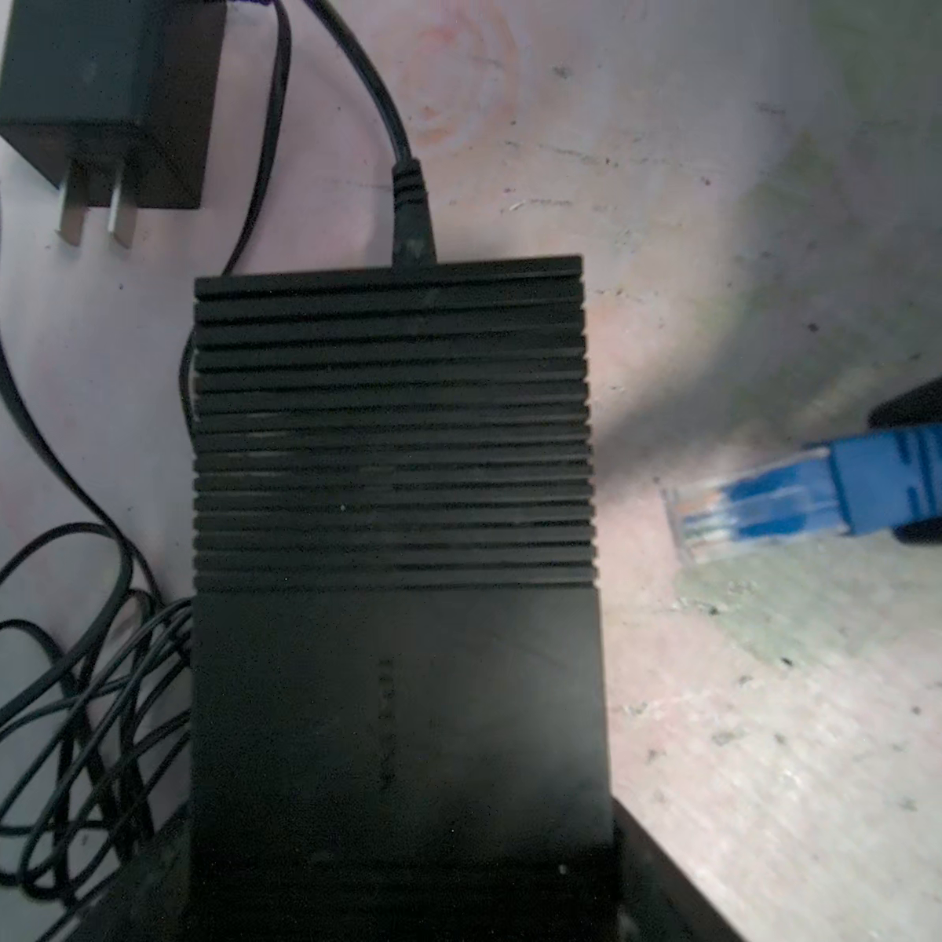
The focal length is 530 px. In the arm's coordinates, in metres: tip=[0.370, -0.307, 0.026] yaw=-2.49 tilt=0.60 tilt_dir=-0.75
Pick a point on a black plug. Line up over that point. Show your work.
Black plug: at (110, 67)
Spot straight below the gripper: (390, 821)
Error right in the picture ≈ -0.054 m
Error up in the picture ≈ 0.134 m
Picture right, in the arm's axes = (cos(yaw), sin(yaw)) = (cos(-2.49), sin(-2.49)) = (-0.795, -0.606)
Picture up, in the arm's axes = (-sin(yaw), cos(yaw)) = (0.606, -0.795)
Move = error right · picture right + error up · picture up = -0.054 · (-0.795, -0.606) + 0.134 · (0.606, -0.795) = (0.124, -0.074) m
Goal = tip + move = (0.370, -0.307) + (0.124, -0.074) = (0.494, -0.381) m
Length of the move = √(0.124² + (-0.074)²) = 0.144 m
Lined up already (within 0.02 m)? 0.144 ≥ 0.02, so no
